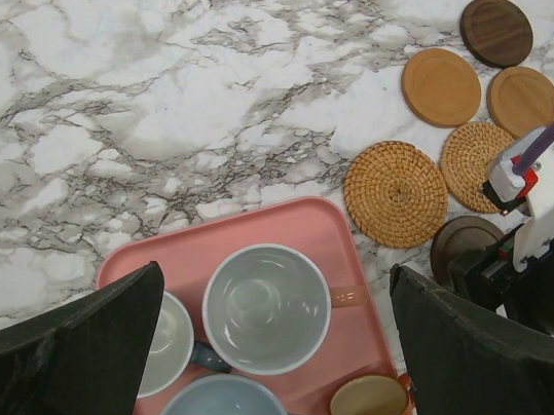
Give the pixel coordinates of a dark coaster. <496, 30>
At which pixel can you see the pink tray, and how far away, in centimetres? <300, 220>, 37.1 cm
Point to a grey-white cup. <170, 343>
